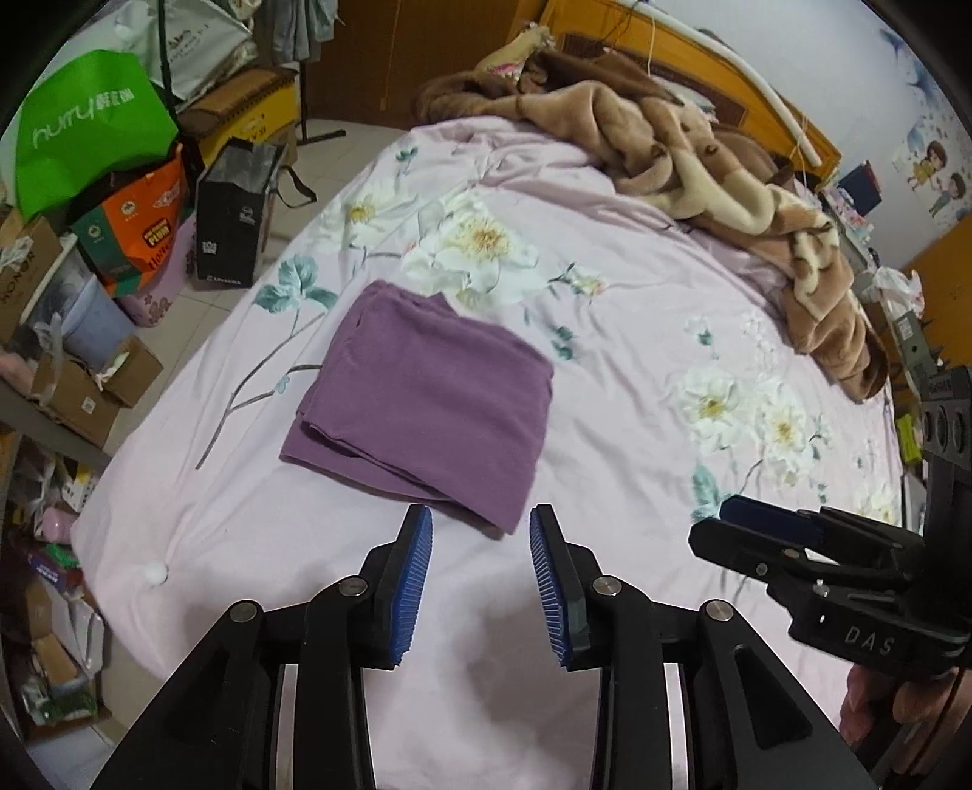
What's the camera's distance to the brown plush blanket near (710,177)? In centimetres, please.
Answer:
46.8 centimeters.
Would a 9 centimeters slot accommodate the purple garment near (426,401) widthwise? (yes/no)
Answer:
No.
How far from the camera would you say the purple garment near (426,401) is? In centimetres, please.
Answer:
31.3 centimeters.
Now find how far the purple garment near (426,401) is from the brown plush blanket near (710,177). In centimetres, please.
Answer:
62.3 centimeters.
